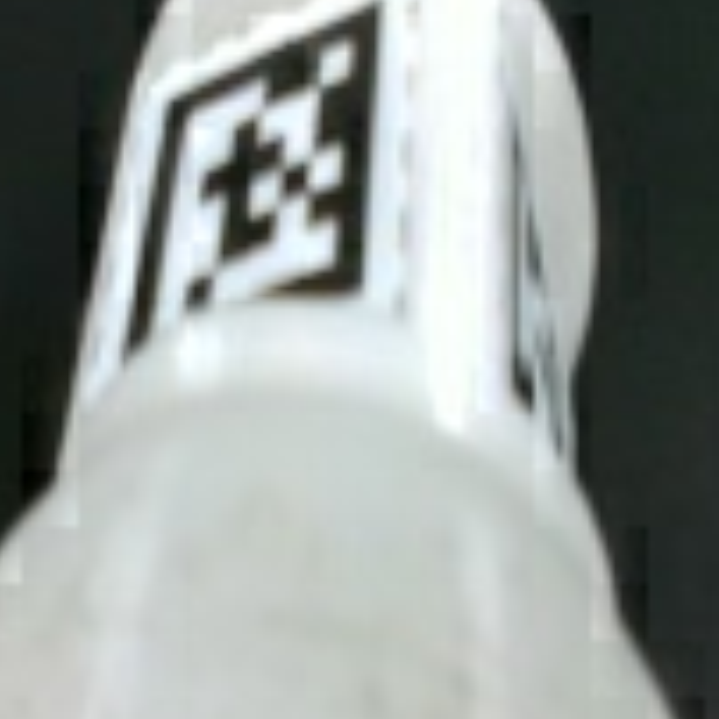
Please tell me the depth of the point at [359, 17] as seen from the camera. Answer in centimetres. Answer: 8.1 centimetres
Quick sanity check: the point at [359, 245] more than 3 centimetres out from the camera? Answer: yes
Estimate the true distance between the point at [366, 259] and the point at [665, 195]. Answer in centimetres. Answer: 9.1 centimetres
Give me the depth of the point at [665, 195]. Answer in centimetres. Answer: 15.3 centimetres
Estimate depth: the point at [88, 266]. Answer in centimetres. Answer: 13.1 centimetres
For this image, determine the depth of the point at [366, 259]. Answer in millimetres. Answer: 71 millimetres
